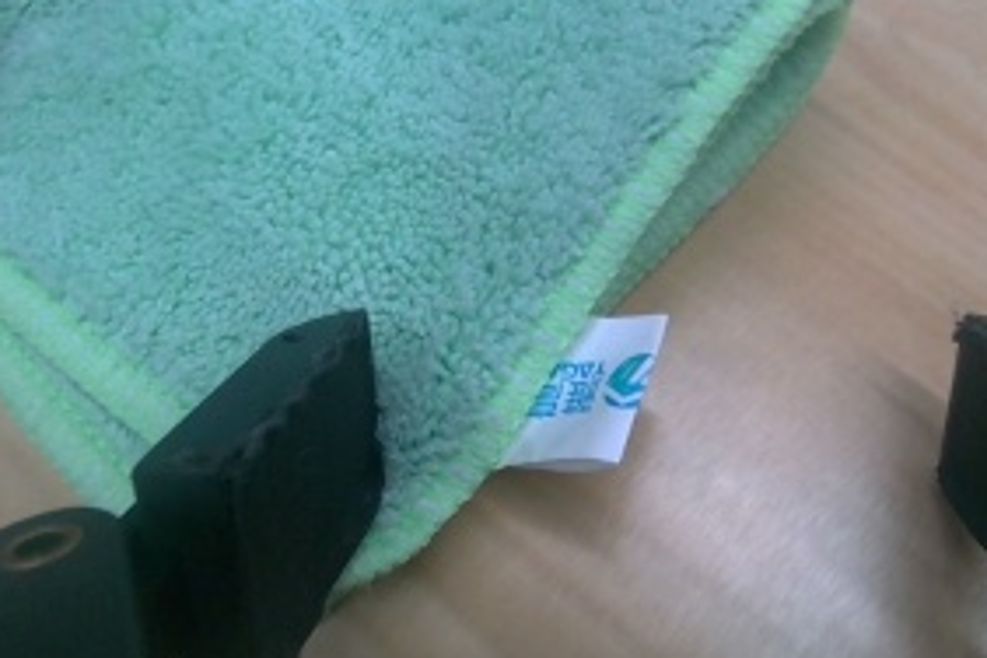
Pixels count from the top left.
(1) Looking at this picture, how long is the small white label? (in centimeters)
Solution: 1.9
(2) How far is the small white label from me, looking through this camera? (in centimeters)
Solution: 8.9
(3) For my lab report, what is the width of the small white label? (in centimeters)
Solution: 1.1
